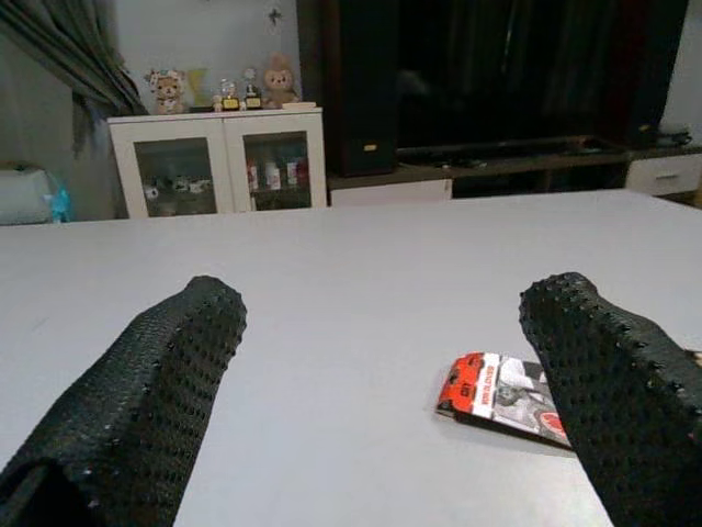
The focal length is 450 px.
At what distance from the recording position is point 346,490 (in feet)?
0.850

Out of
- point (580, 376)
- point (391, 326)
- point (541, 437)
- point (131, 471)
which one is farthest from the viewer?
point (391, 326)

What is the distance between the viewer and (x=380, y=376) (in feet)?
1.179

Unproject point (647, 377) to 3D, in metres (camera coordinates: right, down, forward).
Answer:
(0.044, 0.017, 0.065)

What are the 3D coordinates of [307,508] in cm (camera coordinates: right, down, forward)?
(-2.3, 13.9, 24.8)

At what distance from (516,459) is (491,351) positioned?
0.398 feet

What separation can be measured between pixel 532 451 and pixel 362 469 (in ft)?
0.356

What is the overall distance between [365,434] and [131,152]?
137.0 centimetres

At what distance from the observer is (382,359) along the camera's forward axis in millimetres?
381

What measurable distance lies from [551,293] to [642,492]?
40 millimetres

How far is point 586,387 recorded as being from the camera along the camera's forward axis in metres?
0.080

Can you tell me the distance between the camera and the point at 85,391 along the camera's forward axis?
61 mm

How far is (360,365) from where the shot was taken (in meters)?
0.374

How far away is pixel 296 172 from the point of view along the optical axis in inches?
61.41

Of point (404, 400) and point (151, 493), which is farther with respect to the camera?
point (404, 400)

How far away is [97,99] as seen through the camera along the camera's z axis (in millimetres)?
1549

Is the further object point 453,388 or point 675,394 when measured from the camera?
point 453,388

